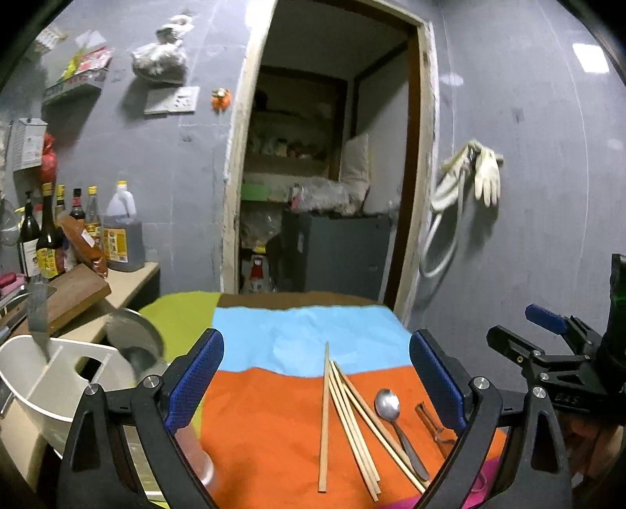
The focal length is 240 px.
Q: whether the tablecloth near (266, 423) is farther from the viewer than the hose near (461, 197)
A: no
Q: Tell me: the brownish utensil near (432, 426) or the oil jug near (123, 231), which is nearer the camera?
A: the brownish utensil
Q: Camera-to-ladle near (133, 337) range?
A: roughly 10.8 cm
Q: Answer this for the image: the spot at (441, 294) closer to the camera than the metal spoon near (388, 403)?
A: no
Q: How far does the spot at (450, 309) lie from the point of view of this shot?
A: roughly 86.0 cm
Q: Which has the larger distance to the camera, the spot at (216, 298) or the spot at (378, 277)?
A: the spot at (378, 277)
